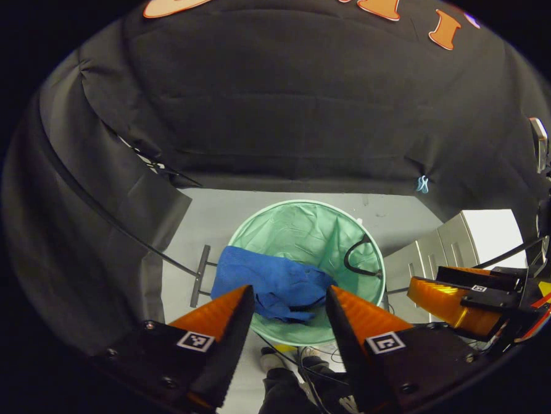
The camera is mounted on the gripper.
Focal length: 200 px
Tell me how far into the scene the point at (459, 195) sits, measured from the camera.
A) 57.9 inches
B) 33.1 inches
C) 101.6 inches
Answer:
B)
Tell me how far into the scene the point at (378, 212) sits, measured from the camera.
A) 41.9 inches
B) 29.7 inches
C) 21.1 inches
Answer:
A)
Tell me how far into the scene the point at (303, 184) sits, measured from the camera.
A) 74.9 inches
B) 41.3 inches
C) 136.0 inches
D) 246.9 inches
Answer:
B)
Tell me how far into the scene the point at (294, 295) sits, measured from the camera.
A) 11.1 inches
B) 22.2 inches
C) 5.5 inches
Answer:
B)
Tell me how far into the scene the point at (178, 122) sits, measured from the camera.
A) 3.0 inches
B) 6.1 inches
C) 12.3 inches
D) 25.1 inches
Answer:
D)
Tell me how far into the scene the point at (325, 343) sits, measured from the camera.
A) 6.3 inches
B) 11.9 inches
C) 22.4 inches
D) 3.3 inches
Answer:
B)
What's the camera's distance to the point at (392, 193)?
A) 43.4 inches
B) 80.7 inches
Answer:
A)
